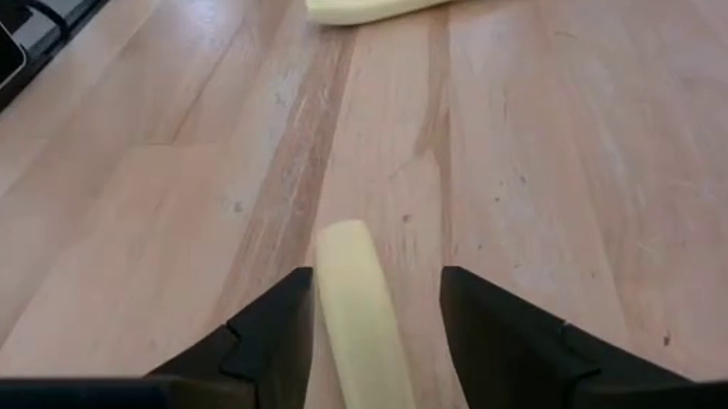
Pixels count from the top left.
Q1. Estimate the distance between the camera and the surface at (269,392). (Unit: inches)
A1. 2.5 inches.

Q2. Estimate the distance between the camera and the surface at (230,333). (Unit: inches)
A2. 2.7 inches.

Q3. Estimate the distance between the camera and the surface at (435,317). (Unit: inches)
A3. 5.3 inches.

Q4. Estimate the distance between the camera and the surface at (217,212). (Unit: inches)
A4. 6.6 inches.

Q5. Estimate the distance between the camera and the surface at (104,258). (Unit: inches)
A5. 6.3 inches.

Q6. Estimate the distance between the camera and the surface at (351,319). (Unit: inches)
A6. 4.9 inches.

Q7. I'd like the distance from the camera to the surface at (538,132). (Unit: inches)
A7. 7.1 inches.

